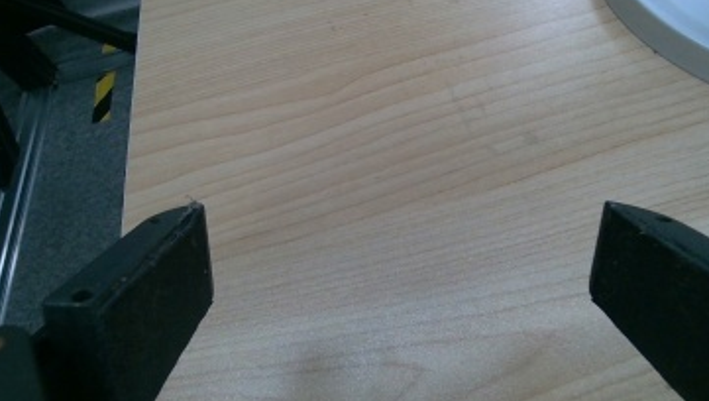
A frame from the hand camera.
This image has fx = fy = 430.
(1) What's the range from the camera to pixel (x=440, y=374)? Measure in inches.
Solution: I'd estimate 5.1 in.
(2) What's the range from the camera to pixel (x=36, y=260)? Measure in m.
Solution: Roughly 0.875 m.
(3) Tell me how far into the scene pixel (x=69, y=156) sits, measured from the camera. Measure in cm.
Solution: The camera is 100.7 cm from pixel (x=69, y=156).
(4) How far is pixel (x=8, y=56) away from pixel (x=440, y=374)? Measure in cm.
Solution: They're about 134.7 cm apart.
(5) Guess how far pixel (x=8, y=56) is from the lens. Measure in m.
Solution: The camera is 1.052 m from pixel (x=8, y=56).
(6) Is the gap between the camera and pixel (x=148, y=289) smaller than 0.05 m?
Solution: No.
